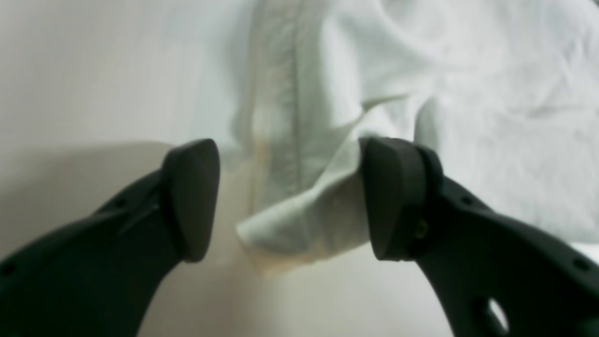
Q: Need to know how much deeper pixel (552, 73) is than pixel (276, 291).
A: 0.034 m
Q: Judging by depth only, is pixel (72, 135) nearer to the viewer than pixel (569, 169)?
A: yes
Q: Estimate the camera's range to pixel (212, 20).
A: 0.145 m
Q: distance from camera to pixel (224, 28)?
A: 0.146 m
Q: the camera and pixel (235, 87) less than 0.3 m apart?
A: yes
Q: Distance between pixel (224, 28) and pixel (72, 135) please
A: 0.086 m
